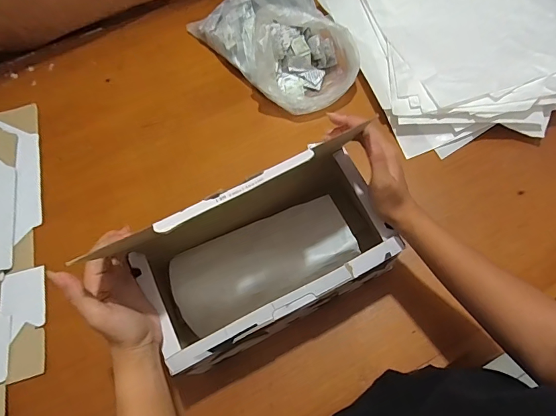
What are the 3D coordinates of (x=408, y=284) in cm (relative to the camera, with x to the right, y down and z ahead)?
(17.7, 10.2, 50.1)

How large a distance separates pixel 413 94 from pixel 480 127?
11.0cm

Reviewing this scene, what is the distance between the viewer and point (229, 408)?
1.548ft

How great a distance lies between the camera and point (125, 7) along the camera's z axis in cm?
70.2

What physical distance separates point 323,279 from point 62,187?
1.399ft

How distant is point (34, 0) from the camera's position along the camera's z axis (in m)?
0.623

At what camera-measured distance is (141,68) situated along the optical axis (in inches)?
26.76

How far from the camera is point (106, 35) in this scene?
71.9cm

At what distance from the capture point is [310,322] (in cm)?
49.6

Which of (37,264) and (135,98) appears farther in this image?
(135,98)

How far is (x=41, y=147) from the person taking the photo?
63.9cm

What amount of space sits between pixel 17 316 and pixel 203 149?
1.088 ft

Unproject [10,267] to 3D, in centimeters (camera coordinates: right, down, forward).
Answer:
(-35.6, 8.2, 57.1)

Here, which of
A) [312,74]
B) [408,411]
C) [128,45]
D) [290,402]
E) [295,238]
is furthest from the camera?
[128,45]

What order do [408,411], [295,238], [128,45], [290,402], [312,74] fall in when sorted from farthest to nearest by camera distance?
1. [128,45]
2. [312,74]
3. [295,238]
4. [290,402]
5. [408,411]

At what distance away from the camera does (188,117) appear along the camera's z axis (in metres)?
0.649

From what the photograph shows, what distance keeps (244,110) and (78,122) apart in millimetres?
258

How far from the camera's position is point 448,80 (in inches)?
21.87

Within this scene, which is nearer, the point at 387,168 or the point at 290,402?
the point at 387,168

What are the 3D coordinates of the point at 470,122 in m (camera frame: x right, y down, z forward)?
(0.282, -0.124, 0.539)

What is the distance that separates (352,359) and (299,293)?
137mm

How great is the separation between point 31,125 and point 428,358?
67.5 cm
